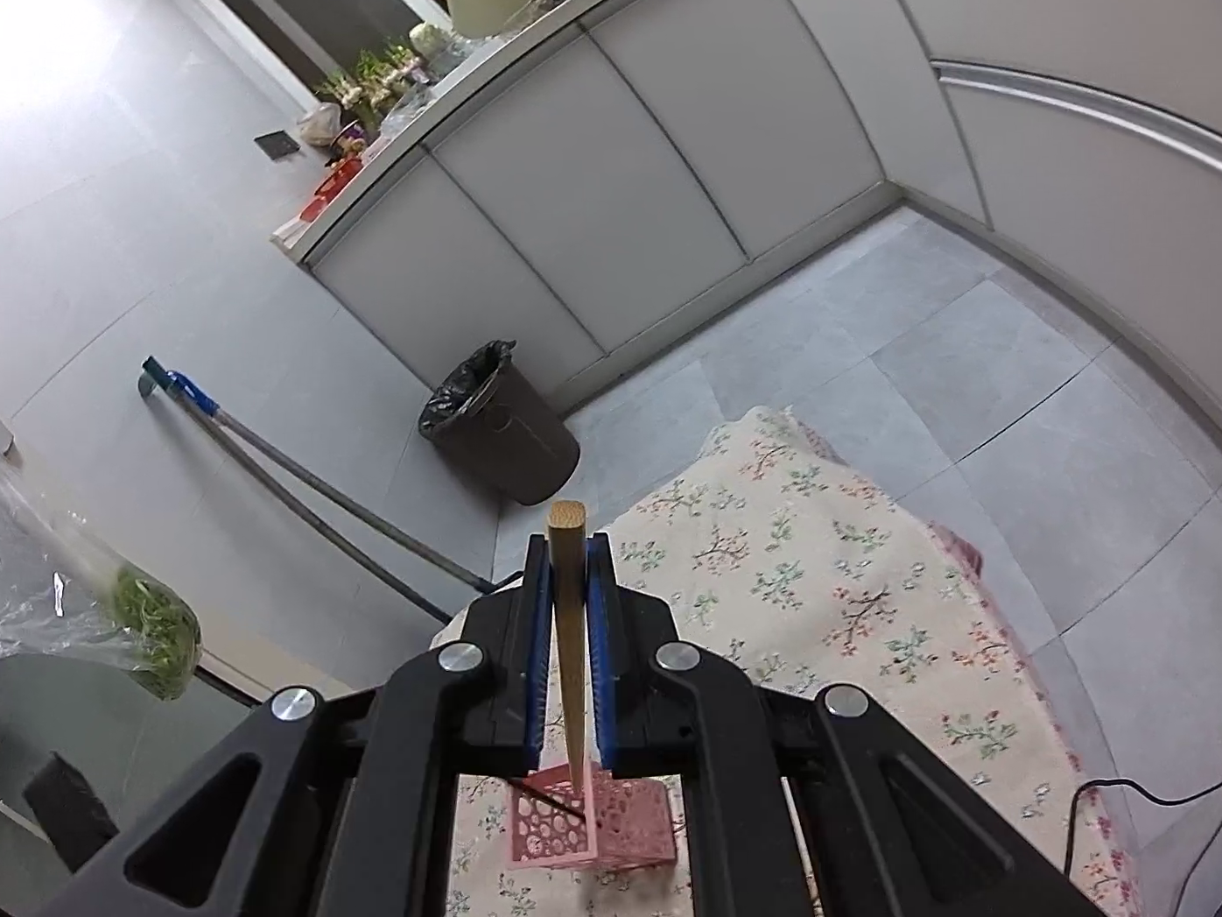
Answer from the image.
The dark bin at 488,420 measures 22.4 cm across.
In real life, the dark bin at 488,420 is about 36.5 cm long.
The depth of the floral cloth at 785,562 is 41.2 cm.
Of the pink perforated holder at 624,831 and the dark bin at 488,420, the camera is closer to the pink perforated holder.
